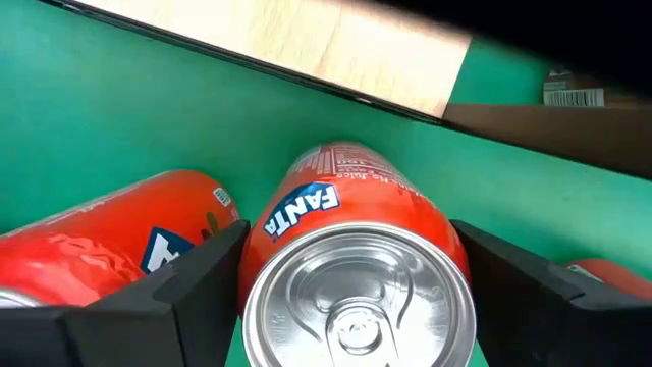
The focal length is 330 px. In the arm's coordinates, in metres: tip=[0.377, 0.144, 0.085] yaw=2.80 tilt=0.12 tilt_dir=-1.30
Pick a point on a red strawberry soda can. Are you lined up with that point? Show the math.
Red strawberry soda can: at (356, 275)
Where the gripper would land: (355, 239)
Gap right in the image ~ 0.000 m
Gap up in the image ~ 0.007 m (as if seen from straight overhead; perspective puts the point's pixel below the landing spot)
Image right, in the arm's axes = (cos(yaw), sin(yaw)) = (cos(2.80), sin(2.80)) = (-0.942, 0.335)
Image up, in the arm's axes = (-sin(yaw), cos(yaw)) = (-0.335, -0.942)
Move = gap right * image right + gap up * image up = 0.000 * (-0.942, 0.335) + 0.007 * (-0.335, -0.942) = (-0.002, -0.007) m
New position = tip + move = (0.377, 0.144) + (-0.002, -0.007) = (0.375, 0.137) m
Distance to move = sqrt((-0.002)**2 + (-0.007)**2) = 0.007 m
Lined up (within 0.02 m)? 0.007 < 0.02, so yes
